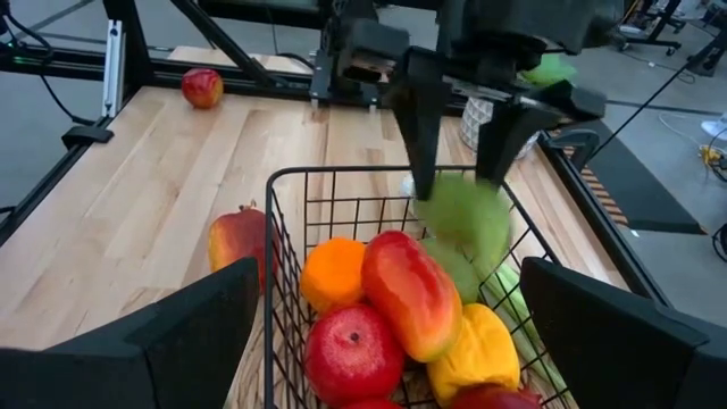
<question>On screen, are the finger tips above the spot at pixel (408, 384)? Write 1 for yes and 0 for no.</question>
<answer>1.</answer>
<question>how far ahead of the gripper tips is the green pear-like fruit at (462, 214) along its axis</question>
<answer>13.6 centimetres.</answer>
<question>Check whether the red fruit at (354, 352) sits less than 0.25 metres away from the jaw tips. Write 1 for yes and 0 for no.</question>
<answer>1</answer>
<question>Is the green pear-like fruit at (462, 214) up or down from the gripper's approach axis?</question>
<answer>Down.</answer>
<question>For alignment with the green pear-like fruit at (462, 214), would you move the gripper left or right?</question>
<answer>Right.</answer>
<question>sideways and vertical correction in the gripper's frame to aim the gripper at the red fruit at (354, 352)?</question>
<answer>Left 1.5 centimetres and down 13.5 centimetres.</answer>
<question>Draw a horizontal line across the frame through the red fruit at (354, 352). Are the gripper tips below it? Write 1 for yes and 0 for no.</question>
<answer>0.</answer>
